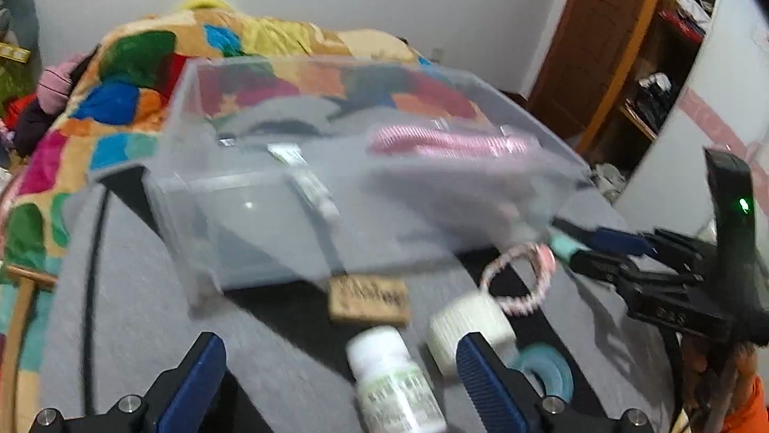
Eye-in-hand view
range to the cork block ... 16.1 cm
the cork block len ... 4.1 cm
the white pill bottle depth estimate ... 10.8 cm
